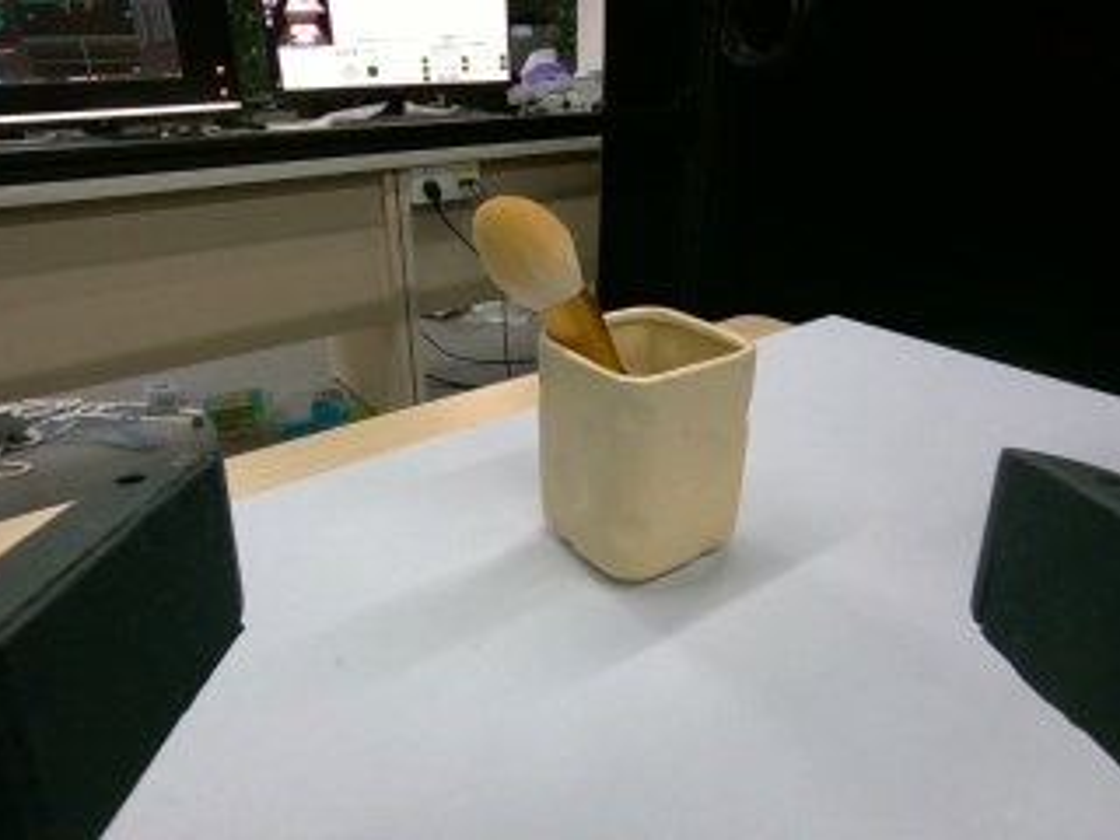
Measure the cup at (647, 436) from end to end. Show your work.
Physical size ≈ 13.7 cm
Endpoints: (647, 309), (647, 579)
Size in pixels = 579 − 309 = 270 px
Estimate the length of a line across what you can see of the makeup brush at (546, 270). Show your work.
Physical size ≈ 7.9 cm
Endpoints: (483, 206), (606, 330)
Size in pixels = √((606 − 483)² + (330 − 206)²) = 175 px
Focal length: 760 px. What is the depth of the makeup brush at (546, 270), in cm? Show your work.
Distance = focal length × physical size / size in pixels = 760 × 7.9 / 175 = 34.3 cm
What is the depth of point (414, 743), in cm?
28.2
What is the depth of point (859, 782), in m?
0.27
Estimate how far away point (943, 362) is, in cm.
62.6
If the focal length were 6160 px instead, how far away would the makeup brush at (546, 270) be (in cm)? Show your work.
Distance = focal length × physical size / size in pixels = 6160 × 7.9 / 175 = 278.1 cm
